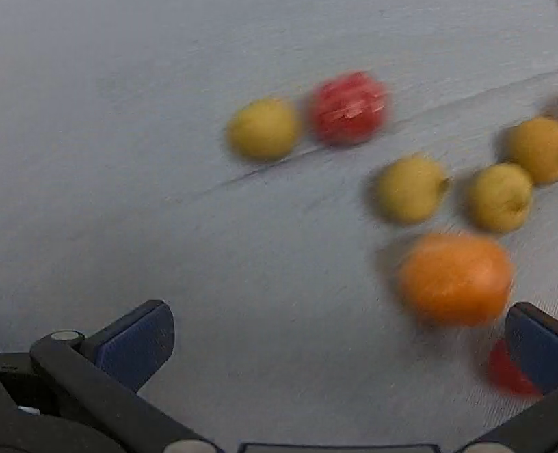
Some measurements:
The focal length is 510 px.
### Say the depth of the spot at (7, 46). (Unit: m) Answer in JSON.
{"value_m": 0.267}

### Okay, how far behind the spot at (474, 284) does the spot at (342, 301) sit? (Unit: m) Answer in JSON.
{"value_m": 0.028}

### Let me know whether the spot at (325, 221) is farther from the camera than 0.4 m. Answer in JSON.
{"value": false}

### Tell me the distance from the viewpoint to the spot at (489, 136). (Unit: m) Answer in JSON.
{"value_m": 0.205}

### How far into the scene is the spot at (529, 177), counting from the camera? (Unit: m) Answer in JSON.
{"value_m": 0.192}

